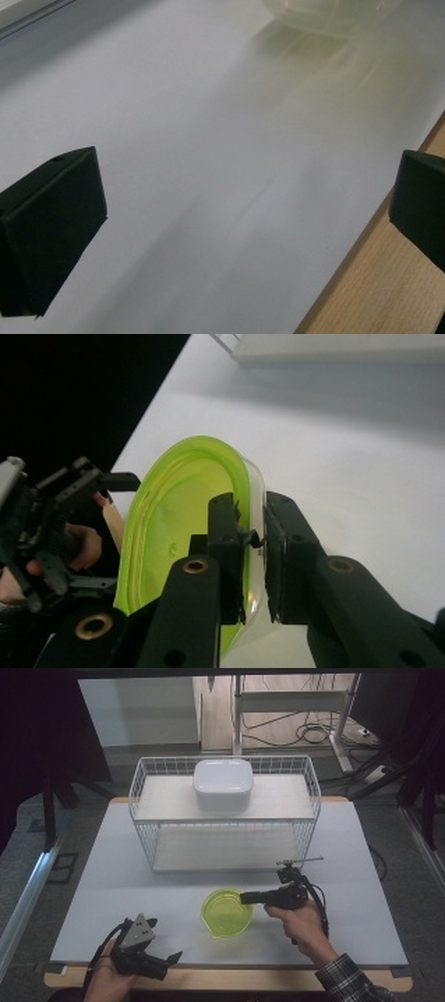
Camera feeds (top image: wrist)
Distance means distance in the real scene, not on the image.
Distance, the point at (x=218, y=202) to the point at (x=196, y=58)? 9.7 cm.
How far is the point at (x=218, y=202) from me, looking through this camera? 13.7 cm.
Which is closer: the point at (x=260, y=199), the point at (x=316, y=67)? The point at (x=260, y=199).
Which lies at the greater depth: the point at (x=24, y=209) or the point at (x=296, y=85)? The point at (x=296, y=85).
